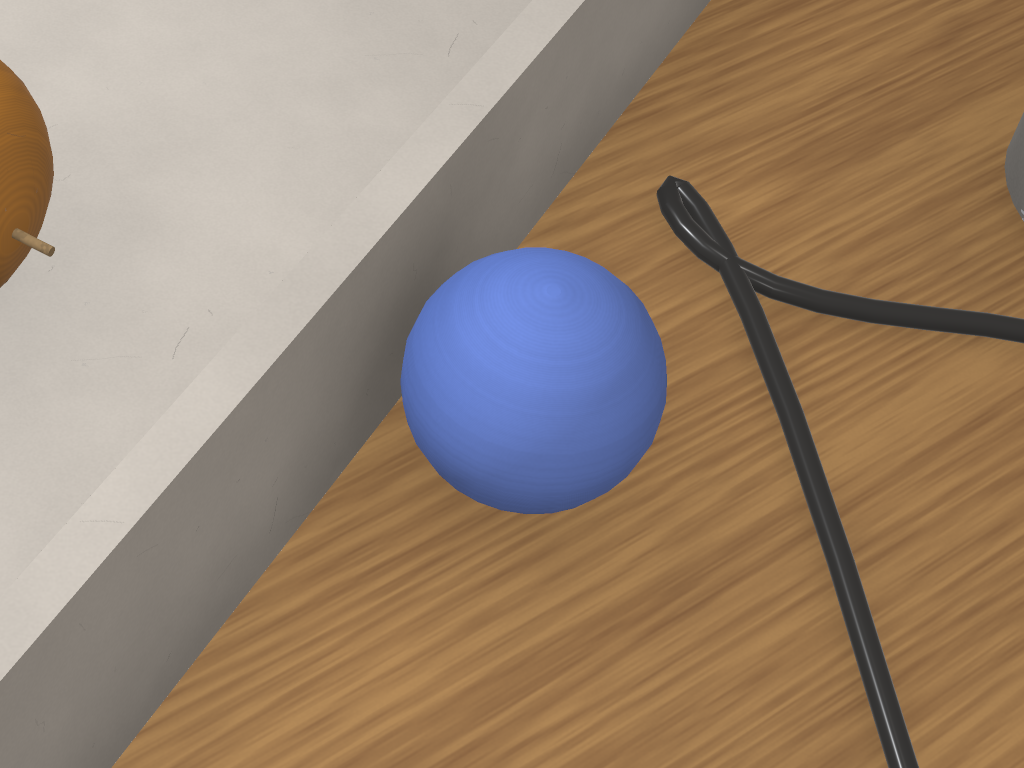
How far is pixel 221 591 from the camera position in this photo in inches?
16.47

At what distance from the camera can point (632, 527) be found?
0.463 meters

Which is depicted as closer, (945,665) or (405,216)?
(405,216)

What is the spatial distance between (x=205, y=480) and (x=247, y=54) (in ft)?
0.669

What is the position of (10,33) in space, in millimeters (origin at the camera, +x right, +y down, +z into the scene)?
(-139, -97, 540)

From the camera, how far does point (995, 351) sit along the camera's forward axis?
516 millimetres

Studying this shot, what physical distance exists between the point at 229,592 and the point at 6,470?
0.209ft

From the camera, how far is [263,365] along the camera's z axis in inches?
15.04

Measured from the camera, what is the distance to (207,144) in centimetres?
52.2

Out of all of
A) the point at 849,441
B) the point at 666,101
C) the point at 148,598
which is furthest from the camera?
the point at 666,101

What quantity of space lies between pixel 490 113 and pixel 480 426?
0.073 metres

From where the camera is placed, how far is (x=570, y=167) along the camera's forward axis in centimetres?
53.0

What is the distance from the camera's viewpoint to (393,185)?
41.9 cm

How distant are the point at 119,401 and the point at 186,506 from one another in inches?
3.75

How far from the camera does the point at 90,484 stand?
0.446 meters

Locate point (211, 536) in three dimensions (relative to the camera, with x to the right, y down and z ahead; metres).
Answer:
(-0.061, 0.031, 0.396)

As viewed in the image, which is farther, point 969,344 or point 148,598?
point 969,344

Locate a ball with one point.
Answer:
(534, 380)
